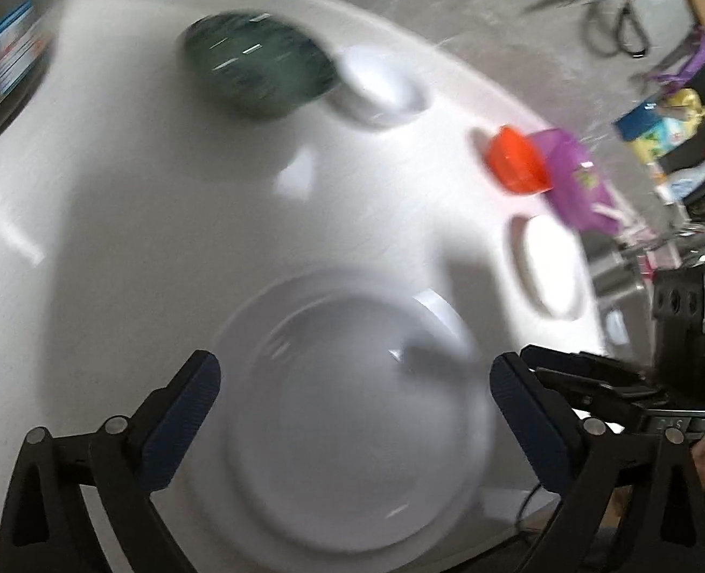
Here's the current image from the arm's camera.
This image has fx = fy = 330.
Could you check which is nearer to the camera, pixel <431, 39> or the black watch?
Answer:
I'd need a view that shows the black watch, and this one doesn't.
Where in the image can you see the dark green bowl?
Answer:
<257, 66>
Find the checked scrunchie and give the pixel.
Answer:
I don't see a checked scrunchie.
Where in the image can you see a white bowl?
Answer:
<380, 83>
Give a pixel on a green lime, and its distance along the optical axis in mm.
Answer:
This image doesn't seem to have a green lime in it.
